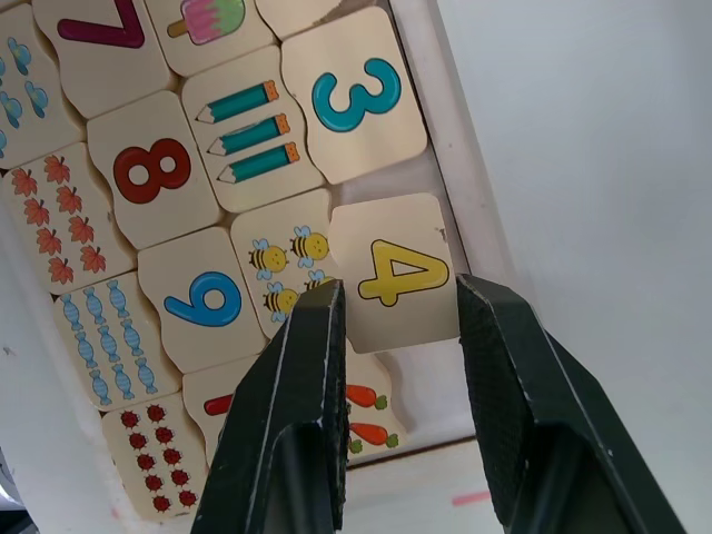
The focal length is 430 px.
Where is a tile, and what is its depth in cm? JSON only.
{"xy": [246, 119], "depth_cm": 10.6}
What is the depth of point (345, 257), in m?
0.100
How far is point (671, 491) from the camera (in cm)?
11.4
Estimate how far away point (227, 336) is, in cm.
11.6
